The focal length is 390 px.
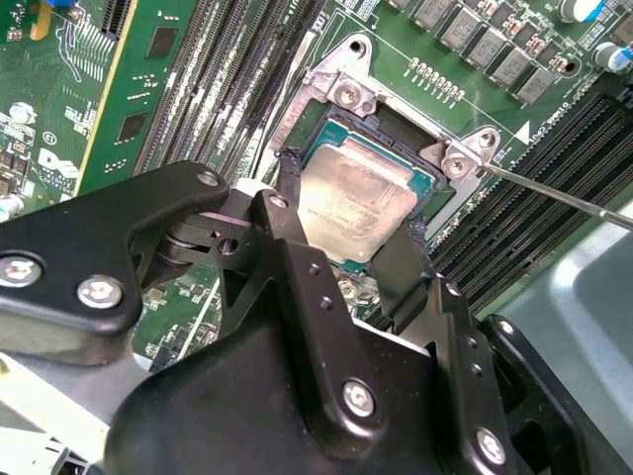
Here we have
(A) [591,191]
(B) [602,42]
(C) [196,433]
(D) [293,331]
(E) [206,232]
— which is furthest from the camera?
(A) [591,191]

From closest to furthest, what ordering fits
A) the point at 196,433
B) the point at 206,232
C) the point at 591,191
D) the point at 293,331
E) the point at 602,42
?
the point at 196,433
the point at 293,331
the point at 206,232
the point at 602,42
the point at 591,191

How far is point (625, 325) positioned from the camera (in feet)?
0.44

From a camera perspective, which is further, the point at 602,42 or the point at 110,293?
the point at 602,42

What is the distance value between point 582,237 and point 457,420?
127 mm

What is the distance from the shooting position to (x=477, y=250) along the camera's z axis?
0.534 feet

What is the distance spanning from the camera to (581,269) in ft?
0.52

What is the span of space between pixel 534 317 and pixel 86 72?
7.75 inches

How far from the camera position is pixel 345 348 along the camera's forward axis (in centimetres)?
7.0

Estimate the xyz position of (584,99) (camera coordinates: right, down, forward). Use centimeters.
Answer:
(9.1, -4.6, 13.0)

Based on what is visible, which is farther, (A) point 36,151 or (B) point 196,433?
(A) point 36,151

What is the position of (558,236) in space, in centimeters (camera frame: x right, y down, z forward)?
(9.8, 0.0, 15.7)

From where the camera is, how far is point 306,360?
66 mm

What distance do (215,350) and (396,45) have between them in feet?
0.35

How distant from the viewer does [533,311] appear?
6.53 inches

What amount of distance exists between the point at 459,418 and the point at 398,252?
8.0 centimetres

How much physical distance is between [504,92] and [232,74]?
0.09 m

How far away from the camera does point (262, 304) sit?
8.9cm

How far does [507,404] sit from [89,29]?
0.17 meters

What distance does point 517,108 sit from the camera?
5.23 inches

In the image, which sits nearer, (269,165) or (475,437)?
(475,437)

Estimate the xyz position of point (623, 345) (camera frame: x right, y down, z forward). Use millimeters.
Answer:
(104, 37, 131)

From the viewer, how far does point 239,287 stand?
109 mm
